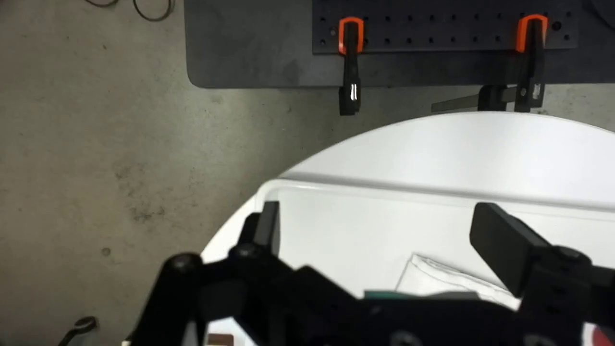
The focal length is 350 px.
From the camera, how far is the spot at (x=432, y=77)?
1.5 feet

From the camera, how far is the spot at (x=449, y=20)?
1.4 feet

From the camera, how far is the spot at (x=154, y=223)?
4.8 feet

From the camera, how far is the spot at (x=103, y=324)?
5.1 feet

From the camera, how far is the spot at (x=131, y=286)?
4.9 feet

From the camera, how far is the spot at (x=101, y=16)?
4.4 feet

